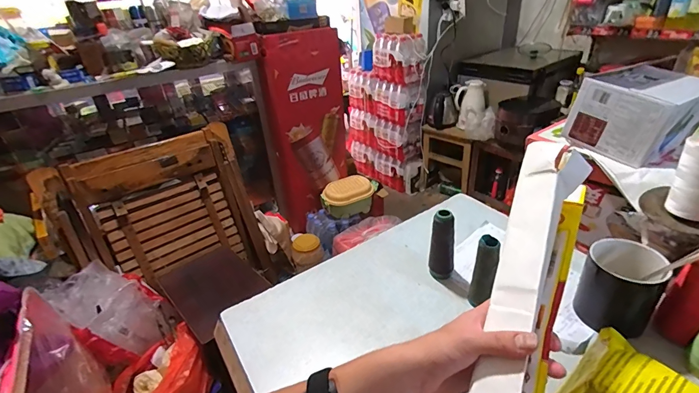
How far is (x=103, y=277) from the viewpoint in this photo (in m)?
1.022

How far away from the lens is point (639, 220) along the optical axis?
0.624 m

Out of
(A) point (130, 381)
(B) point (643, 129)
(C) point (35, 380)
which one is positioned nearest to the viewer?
(B) point (643, 129)

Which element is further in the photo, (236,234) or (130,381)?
(236,234)

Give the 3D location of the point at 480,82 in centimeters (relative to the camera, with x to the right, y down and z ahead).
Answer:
(71.1, -61.7, 195.6)

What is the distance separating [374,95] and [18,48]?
162.1cm

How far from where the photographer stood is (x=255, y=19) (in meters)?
1.430

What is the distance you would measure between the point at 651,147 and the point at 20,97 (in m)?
1.942

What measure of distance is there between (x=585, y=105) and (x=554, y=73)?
143.5 cm

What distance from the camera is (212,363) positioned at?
92.7cm

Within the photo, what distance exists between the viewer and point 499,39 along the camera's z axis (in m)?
2.327

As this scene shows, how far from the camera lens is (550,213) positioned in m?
0.354

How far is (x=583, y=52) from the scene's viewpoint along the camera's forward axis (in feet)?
7.205

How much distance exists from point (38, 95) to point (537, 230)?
1.755m

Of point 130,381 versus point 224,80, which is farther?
point 224,80

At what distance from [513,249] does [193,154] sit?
120.1cm

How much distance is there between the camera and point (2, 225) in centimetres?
124.7

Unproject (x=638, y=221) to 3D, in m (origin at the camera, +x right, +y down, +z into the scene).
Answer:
(0.500, 0.044, 0.625)

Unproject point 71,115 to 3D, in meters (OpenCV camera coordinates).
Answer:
(-1.293, -0.376, 1.680)

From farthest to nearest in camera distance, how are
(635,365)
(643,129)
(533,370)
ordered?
1. (643,129)
2. (635,365)
3. (533,370)

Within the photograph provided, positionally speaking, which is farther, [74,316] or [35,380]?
[74,316]

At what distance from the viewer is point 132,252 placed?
1.244 meters

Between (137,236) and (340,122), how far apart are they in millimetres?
928
